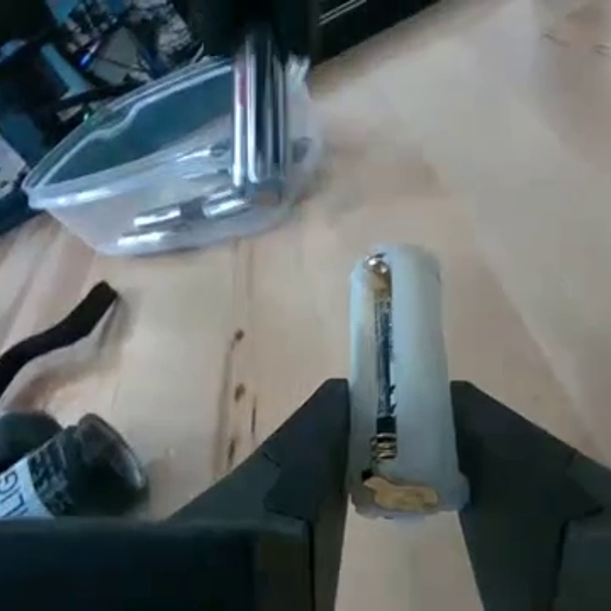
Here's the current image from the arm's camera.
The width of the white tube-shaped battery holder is 18 millimeters.
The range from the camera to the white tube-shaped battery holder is 97 millimeters.
